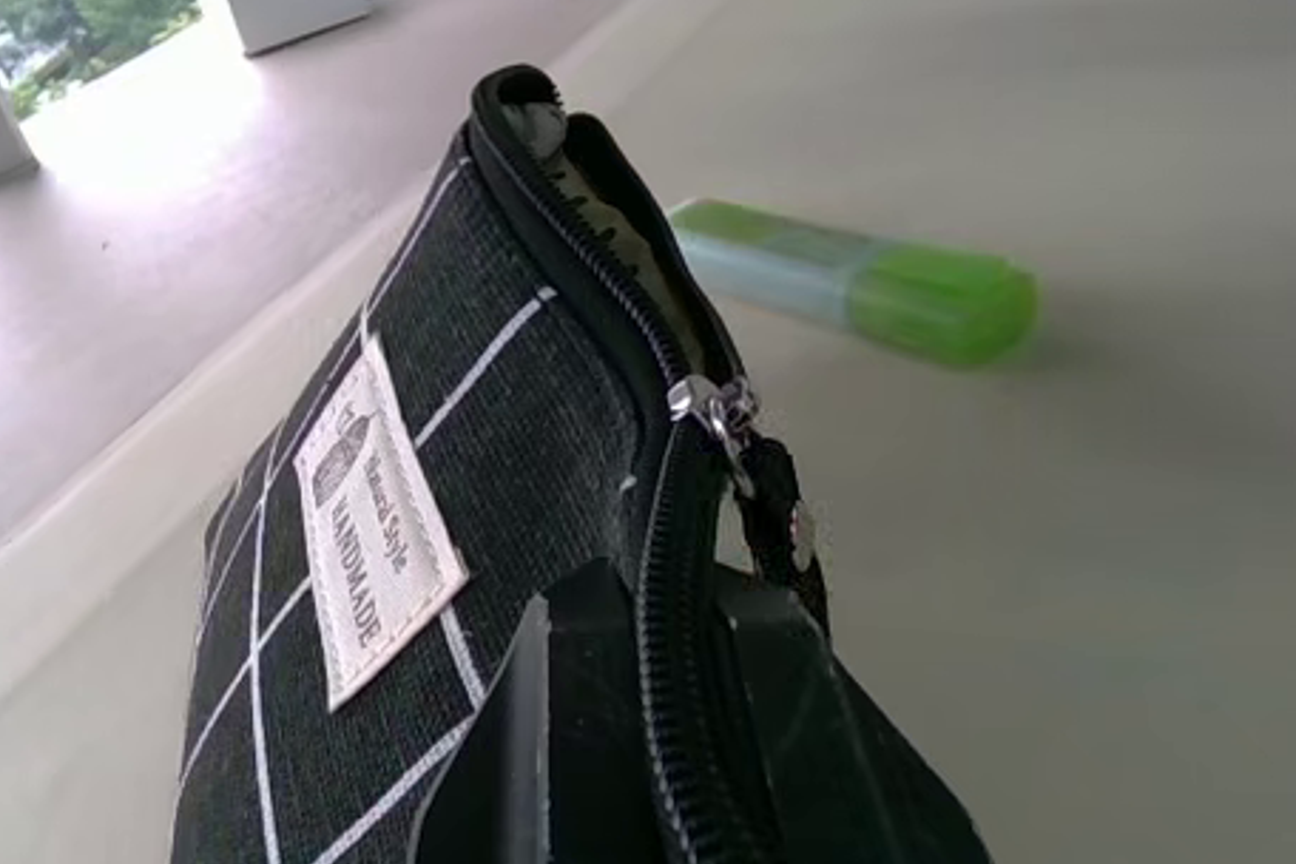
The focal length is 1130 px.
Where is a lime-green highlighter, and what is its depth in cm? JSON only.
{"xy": [947, 305], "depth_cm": 24.3}
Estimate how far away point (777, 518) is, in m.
0.11
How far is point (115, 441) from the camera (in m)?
0.30
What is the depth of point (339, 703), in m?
0.14
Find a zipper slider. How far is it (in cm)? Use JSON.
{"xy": [726, 410], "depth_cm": 10.5}
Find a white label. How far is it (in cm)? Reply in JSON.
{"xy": [385, 572], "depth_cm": 14.5}
